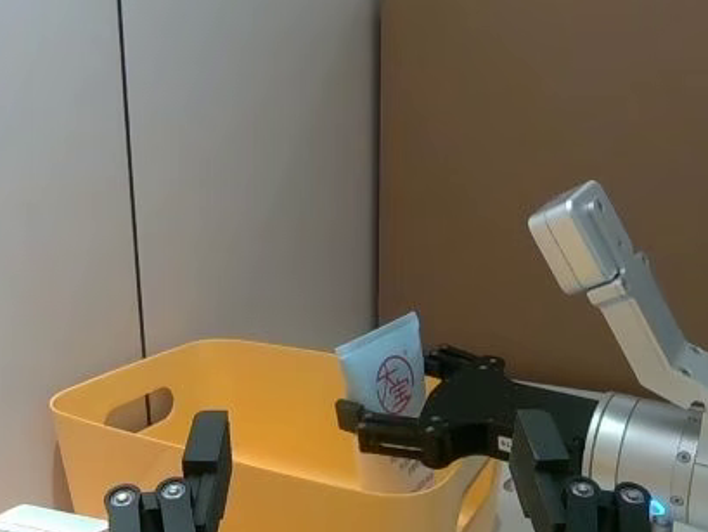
Next, the distance between the point at (648, 307) and the point at (523, 193). Measure in cm. A rough figure will do.
Answer: 54
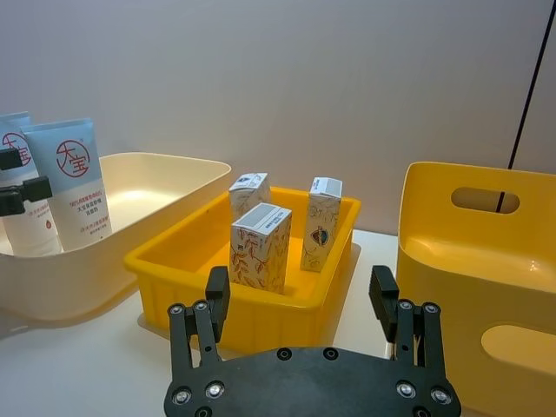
Next, the distance between the point at (380, 78) and the point at (362, 218). Measure in cm. A rough figure will do.
Answer: 20
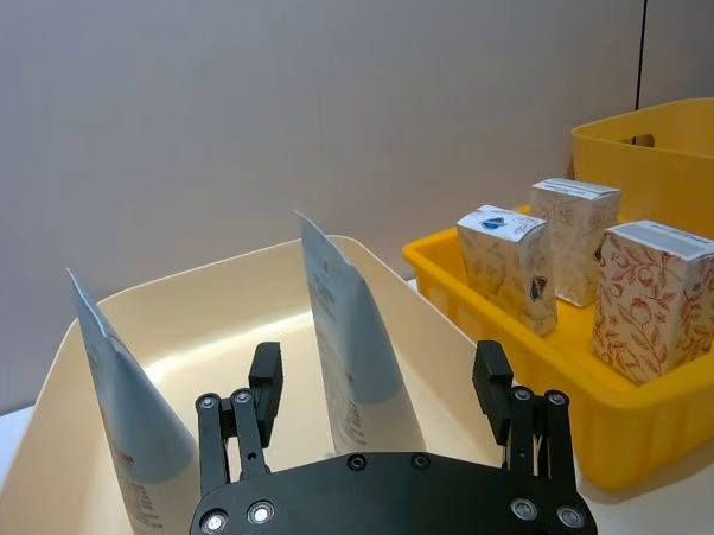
Next, the distance between the point at (526, 165) and the point at (96, 99). Measure in cm. A rough figure will do.
Answer: 42
